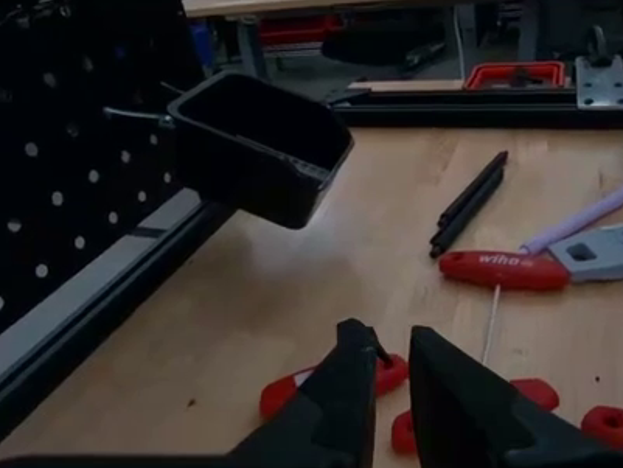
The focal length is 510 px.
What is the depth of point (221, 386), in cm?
28.4
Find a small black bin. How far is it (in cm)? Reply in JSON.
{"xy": [264, 167], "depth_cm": 31.8}
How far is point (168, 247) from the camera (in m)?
0.390
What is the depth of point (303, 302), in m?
0.339
